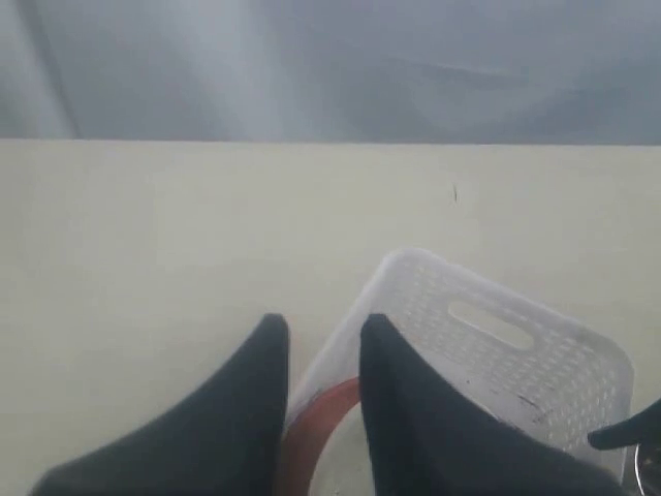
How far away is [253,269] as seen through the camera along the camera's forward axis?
1.359 ft

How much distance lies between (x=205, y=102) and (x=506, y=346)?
0.58m

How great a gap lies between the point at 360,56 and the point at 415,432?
0.73m

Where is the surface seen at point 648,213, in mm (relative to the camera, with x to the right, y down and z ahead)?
(304, -11, 490)

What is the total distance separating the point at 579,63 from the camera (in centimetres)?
77.1

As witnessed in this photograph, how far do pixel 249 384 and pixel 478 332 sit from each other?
0.989 feet

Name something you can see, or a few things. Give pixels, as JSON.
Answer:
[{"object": "red-brown plate", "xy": [311, 423]}]

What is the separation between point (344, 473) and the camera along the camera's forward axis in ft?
1.03

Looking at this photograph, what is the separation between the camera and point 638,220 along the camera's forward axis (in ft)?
1.58

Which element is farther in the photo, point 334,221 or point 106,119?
point 106,119

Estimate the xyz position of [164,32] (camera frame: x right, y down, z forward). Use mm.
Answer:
(-220, -259, 688)

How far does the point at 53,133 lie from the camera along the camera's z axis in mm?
778

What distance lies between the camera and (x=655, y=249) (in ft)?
1.50

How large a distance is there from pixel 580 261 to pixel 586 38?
452 millimetres

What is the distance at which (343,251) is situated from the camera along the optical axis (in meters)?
0.43

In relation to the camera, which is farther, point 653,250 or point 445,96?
point 445,96

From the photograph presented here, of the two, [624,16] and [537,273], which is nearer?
[537,273]

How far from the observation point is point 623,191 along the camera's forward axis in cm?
50.8
